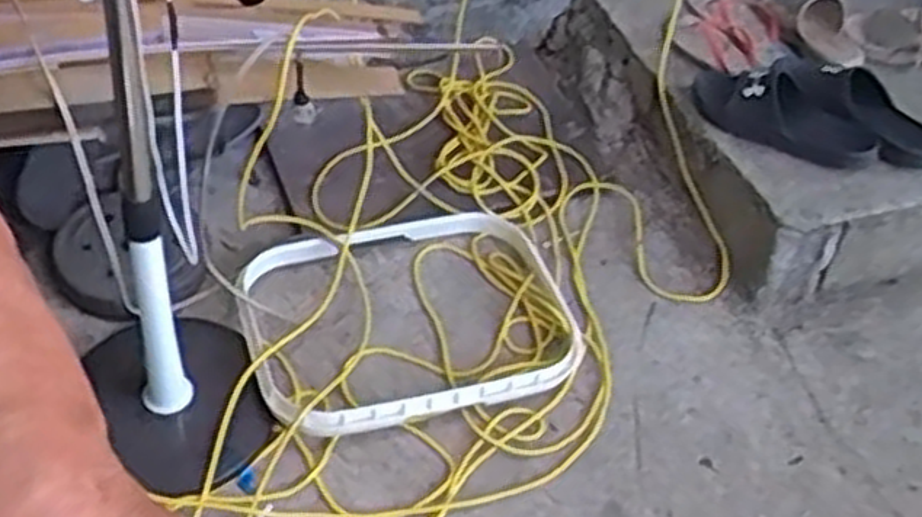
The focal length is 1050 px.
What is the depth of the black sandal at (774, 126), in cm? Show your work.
Opposite edges: (693, 81), (877, 144)
Actual span ≈ 28.9 cm
Apparent span = √((877 - 693)² + (144 - 81)²) = 194 px
Distance from the camera = focal length · actual span / apparent span = 1050 · 28.9 / 194 = 156.4 cm
